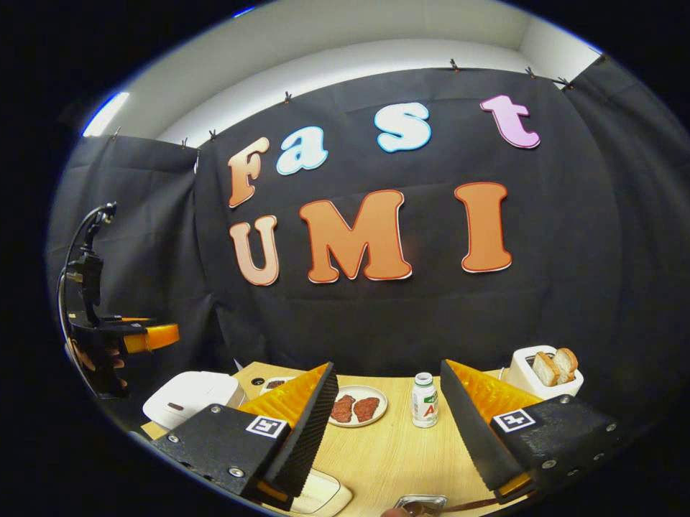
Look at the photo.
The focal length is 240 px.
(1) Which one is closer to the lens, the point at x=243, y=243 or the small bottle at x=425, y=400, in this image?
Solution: the small bottle at x=425, y=400
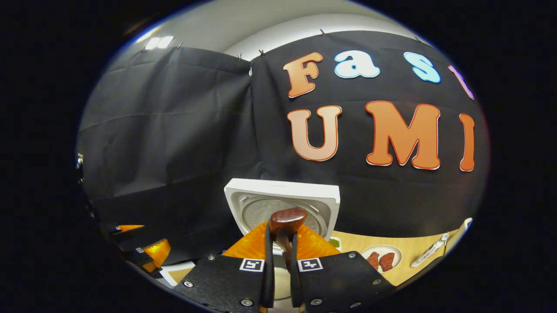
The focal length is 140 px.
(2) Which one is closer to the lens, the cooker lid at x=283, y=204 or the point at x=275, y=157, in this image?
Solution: the cooker lid at x=283, y=204
